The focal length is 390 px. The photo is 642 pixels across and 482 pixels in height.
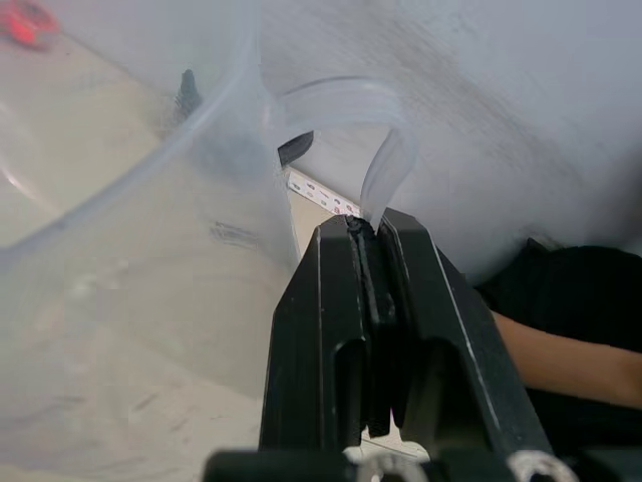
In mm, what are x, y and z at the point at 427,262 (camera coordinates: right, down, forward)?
(18, 4, 67)

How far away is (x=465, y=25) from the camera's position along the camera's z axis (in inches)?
18.28

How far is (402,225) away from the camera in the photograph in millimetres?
75

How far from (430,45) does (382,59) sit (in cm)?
6.0

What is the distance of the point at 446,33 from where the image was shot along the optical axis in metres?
0.47

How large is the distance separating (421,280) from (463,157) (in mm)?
594

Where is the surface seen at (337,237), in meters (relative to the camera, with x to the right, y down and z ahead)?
(0.003, 0.000, 0.073)

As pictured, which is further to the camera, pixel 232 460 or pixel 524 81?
pixel 524 81

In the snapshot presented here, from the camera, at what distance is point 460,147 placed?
0.59 m

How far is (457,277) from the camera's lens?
0.220 feet

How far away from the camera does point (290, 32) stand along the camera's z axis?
1.446ft

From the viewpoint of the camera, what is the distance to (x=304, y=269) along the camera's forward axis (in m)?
0.07

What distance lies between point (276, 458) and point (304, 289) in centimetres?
2.4

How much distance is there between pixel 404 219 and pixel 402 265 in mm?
16

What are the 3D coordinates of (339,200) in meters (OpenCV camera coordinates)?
(0.028, -0.058, 0.590)

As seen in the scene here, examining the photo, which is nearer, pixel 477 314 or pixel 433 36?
pixel 477 314

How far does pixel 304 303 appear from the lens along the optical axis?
0.06 metres

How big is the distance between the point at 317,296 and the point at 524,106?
576 mm

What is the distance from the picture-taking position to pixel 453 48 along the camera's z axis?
480mm

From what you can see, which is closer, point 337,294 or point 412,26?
point 337,294
